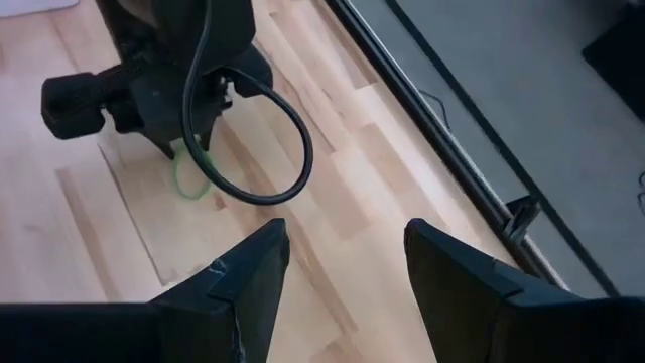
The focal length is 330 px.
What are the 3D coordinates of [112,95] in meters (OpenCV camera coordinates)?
(-0.170, -0.069, 0.264)

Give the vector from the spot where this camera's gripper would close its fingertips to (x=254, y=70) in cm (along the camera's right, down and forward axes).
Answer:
(-7.4, -12.3, 20.1)

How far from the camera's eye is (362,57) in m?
0.477

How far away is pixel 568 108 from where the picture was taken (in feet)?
6.155

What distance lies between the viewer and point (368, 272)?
1.172ft

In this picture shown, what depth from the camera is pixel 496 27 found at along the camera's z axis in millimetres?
2002

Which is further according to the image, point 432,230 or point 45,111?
point 45,111

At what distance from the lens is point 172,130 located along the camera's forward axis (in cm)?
25.6

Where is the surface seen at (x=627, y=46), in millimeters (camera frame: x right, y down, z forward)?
(1784, -776, 1892)

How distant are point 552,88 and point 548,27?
0.524 metres

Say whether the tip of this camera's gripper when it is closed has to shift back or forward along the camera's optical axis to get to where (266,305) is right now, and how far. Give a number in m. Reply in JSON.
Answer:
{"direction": "back", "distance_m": 0.029}

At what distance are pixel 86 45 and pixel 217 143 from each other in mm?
197

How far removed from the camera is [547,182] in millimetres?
1631

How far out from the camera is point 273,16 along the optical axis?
0.469m

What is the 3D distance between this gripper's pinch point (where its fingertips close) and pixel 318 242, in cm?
25.3

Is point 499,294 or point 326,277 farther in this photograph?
point 326,277

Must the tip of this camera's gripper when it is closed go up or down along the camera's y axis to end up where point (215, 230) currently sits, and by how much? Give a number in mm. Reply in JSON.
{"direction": "down", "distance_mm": 33}

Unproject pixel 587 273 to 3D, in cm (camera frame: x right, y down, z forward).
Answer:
(121.2, 42.5, 147.5)

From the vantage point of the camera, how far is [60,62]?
0.367m

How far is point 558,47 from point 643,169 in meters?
0.873

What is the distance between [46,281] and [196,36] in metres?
0.261

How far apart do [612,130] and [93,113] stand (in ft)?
8.204

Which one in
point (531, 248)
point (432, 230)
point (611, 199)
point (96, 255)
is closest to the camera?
point (432, 230)

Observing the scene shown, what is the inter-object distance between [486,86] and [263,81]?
1803 mm

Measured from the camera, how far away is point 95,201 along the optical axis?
0.321m

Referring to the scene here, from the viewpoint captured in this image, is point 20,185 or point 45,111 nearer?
point 45,111

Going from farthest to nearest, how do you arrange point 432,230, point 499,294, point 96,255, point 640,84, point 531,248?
1. point 640,84
2. point 531,248
3. point 96,255
4. point 432,230
5. point 499,294
